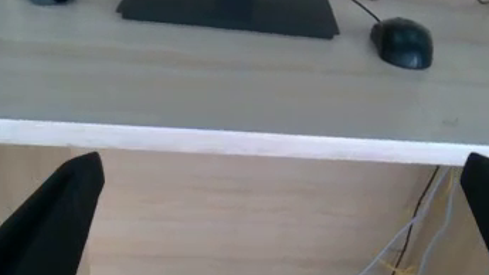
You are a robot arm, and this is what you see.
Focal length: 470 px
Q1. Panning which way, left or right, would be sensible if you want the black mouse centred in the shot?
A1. right

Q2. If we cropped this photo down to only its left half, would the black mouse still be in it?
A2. no

